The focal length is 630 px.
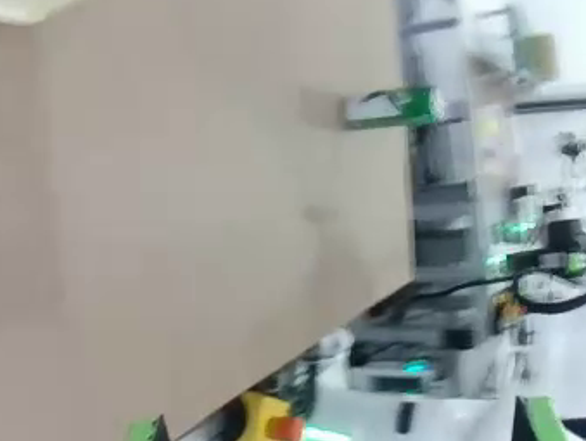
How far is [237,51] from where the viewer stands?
0.624 metres

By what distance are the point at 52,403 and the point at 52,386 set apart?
1.2 cm

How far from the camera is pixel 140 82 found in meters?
0.498

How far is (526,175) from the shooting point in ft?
12.991

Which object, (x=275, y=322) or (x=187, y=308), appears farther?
(x=275, y=322)

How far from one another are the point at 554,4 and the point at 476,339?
8.120ft

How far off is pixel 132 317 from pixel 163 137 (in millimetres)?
154

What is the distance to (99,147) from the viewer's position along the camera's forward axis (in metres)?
0.456

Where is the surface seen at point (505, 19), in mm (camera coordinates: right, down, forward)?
(1051, -1012, 2898)

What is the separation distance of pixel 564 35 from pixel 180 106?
12.749 ft

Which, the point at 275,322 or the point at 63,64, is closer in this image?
the point at 63,64

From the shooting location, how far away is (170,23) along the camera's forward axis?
0.532m

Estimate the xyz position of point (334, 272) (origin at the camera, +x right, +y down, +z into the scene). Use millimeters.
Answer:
(55, 68, 819)

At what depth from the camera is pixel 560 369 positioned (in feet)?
8.483

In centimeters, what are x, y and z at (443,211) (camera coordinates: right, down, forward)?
(70.9, -4.5, 289.9)

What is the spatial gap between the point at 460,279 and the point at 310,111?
194.6cm

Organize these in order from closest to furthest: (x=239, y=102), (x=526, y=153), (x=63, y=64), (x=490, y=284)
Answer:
(x=63, y=64) → (x=239, y=102) → (x=490, y=284) → (x=526, y=153)

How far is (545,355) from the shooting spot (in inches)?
103.05

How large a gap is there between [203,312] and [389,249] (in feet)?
1.661

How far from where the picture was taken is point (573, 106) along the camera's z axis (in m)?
3.783

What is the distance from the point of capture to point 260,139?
2.175 ft

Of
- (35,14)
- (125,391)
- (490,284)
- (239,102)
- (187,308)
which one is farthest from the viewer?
(490,284)

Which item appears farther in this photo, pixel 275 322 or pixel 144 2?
pixel 275 322
